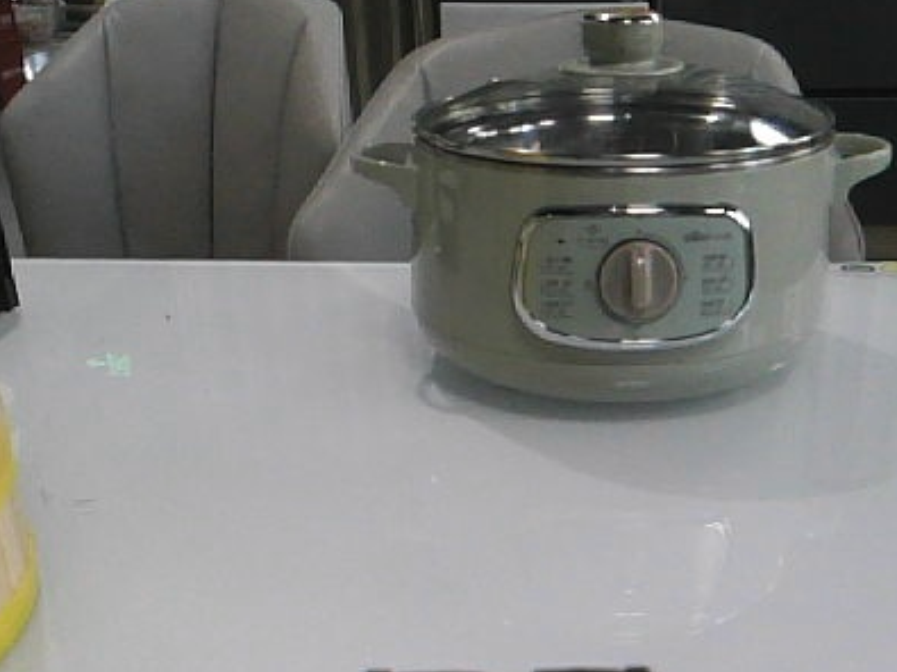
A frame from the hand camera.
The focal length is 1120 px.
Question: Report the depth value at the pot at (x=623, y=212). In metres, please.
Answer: Close to 0.546 metres.

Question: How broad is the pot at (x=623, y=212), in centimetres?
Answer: I'd say 25.4 centimetres.

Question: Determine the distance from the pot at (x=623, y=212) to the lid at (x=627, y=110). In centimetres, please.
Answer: Estimated: 8.4 centimetres.

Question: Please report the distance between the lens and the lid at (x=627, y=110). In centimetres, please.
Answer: 59.8 centimetres, roughly.

